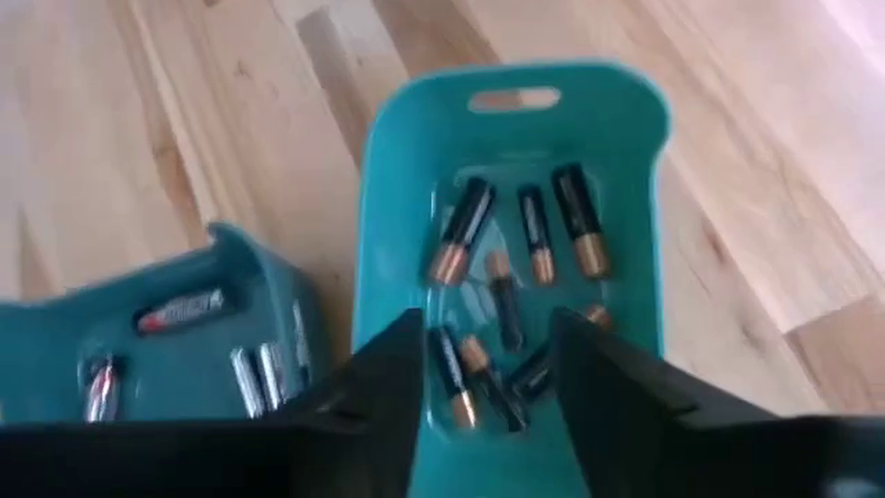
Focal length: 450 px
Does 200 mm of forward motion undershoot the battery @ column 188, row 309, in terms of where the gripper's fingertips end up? no
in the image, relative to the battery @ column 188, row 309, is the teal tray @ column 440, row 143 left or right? right
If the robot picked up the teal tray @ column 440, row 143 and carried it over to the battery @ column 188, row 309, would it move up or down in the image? down
